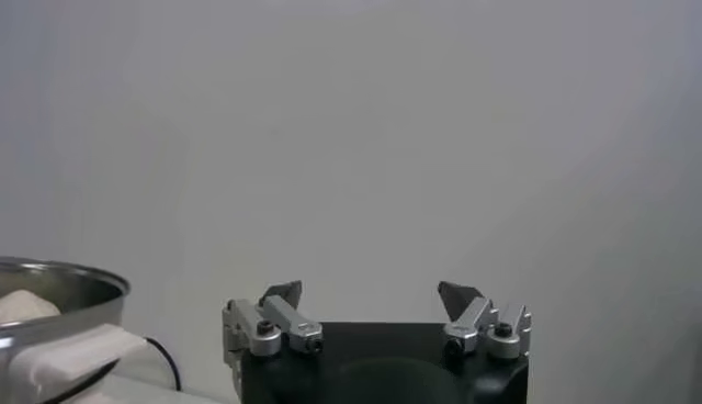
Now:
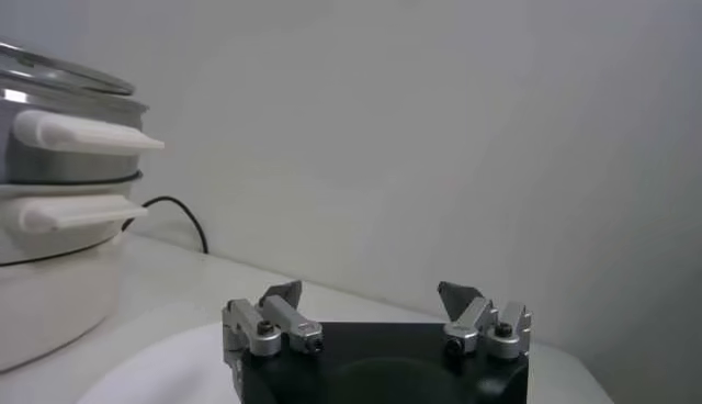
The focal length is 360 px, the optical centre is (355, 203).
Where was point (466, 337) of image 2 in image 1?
on the gripper
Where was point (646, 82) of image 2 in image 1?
[570, 224]
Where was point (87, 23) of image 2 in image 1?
[70, 166]
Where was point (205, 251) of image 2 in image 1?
[178, 389]
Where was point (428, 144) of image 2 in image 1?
[391, 278]
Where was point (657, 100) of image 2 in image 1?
[581, 238]
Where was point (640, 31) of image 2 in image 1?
[558, 182]
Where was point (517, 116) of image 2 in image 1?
[467, 253]
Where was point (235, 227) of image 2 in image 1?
[209, 361]
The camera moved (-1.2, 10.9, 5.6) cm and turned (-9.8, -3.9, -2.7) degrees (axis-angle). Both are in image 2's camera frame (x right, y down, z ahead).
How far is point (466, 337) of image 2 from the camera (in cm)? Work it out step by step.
Match in image 1: it moves with the camera, so can't triangulate
Depth by eye ≈ 14.4 cm
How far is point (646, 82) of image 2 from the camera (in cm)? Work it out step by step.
Match in image 1: (570, 224)
Lens distortion: small
Corrected for the turn = (570, 224) rotated by (9.8, 3.9, 2.7) degrees = (605, 173)
Shift in y = 173 − 82 = 91 px
Pixels from centre = 173 − 203 = -30 px
Depth = (focal length × move down − pixels from centre × move ahead) / shift = (360 × 10.9 − (-30) × 5.6) / 91 = (3924 − (-168)) / 91 = 4092 / 91 = 45.0 cm
